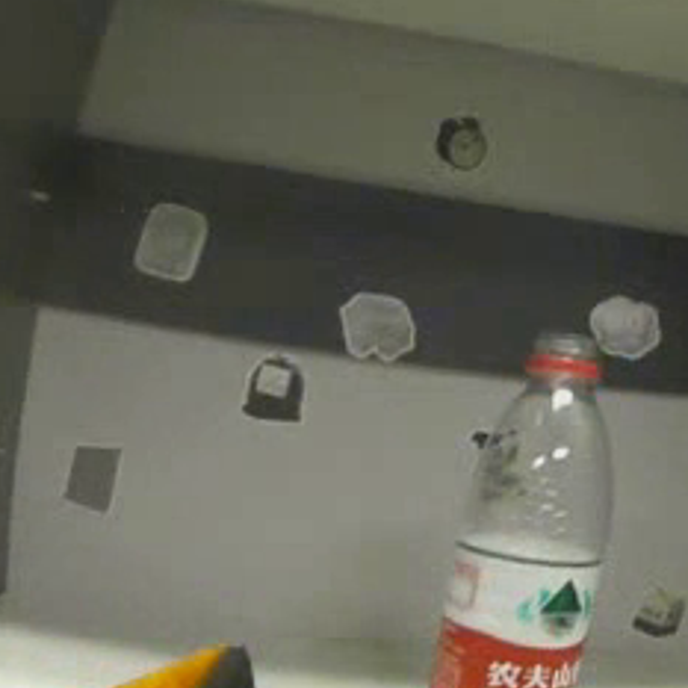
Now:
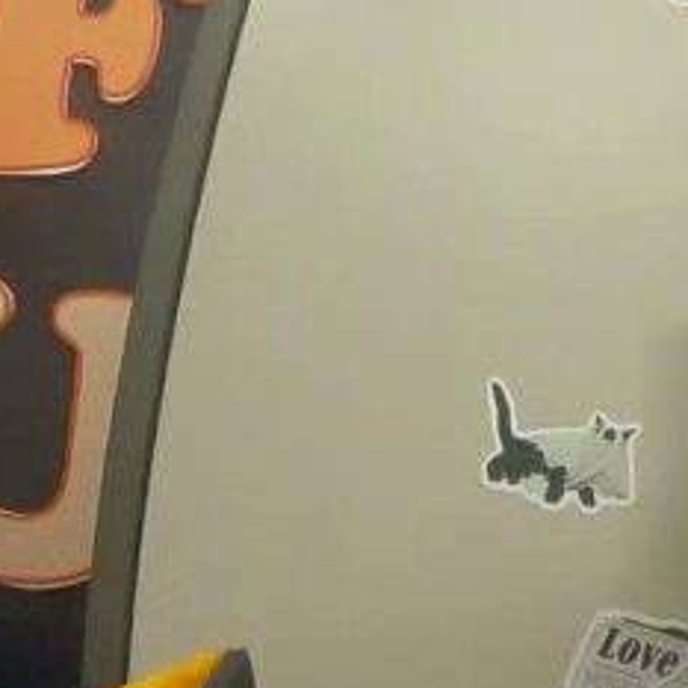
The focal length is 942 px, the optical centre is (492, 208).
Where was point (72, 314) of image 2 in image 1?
out of view
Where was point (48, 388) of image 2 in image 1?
out of view
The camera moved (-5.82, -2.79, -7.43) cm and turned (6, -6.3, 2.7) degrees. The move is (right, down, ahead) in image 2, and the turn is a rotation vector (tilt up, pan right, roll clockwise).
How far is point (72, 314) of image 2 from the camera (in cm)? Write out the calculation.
Match in image 1: out of view, so can't triangulate
Estimated depth ≈ 80.8 cm
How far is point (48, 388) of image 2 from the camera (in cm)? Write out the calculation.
Match in image 1: out of view, so can't triangulate
Estimated depth ≈ 79.1 cm
